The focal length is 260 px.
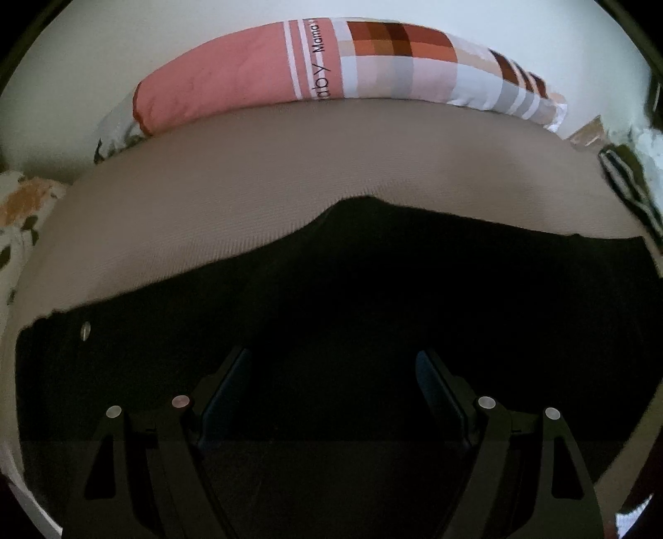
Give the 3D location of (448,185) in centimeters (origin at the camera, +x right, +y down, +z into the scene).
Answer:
(11.4, -9.3, 21.8)

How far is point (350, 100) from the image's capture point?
0.338 m

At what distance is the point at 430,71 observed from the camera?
0.282 meters

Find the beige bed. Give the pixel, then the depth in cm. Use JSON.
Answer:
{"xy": [248, 186], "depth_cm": 22.1}

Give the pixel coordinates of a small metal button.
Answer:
(85, 330)

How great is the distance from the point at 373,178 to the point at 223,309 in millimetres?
174

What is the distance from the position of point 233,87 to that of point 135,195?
0.750 feet

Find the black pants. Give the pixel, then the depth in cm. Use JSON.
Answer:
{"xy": [373, 299], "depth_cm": 13.8}

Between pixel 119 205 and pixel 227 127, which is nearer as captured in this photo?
pixel 119 205

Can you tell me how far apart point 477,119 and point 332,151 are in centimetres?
30.3

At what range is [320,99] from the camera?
34.3 centimetres

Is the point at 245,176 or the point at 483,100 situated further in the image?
the point at 483,100

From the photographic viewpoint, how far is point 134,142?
1.090 feet

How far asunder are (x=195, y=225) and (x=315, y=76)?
29.2cm

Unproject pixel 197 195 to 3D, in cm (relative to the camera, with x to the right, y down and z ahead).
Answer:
(-13.5, -8.5, 22.0)

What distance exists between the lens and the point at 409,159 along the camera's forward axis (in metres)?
0.242

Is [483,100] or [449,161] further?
[483,100]

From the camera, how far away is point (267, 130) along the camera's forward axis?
28.5 centimetres

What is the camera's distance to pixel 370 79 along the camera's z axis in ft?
0.996

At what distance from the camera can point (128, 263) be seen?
179 millimetres
